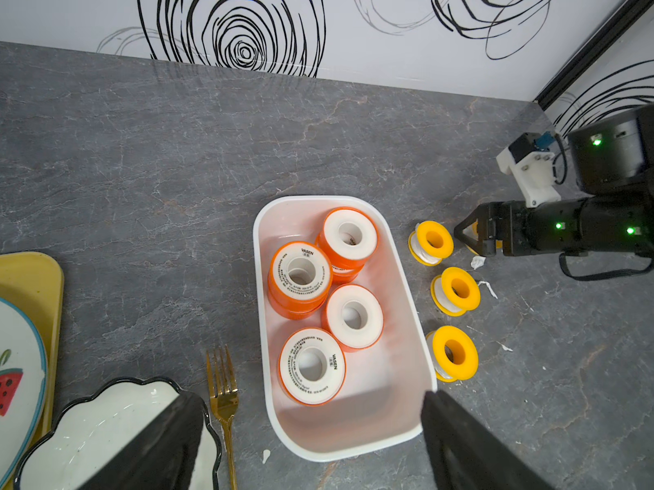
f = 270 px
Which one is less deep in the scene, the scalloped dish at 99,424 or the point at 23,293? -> The scalloped dish at 99,424
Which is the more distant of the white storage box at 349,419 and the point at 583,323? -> The point at 583,323
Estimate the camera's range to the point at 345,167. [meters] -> 0.462 meters
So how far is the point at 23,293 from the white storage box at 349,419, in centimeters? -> 35.8 centimeters
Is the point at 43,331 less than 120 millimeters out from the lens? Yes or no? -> No
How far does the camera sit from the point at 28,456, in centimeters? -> 18.3 centimeters
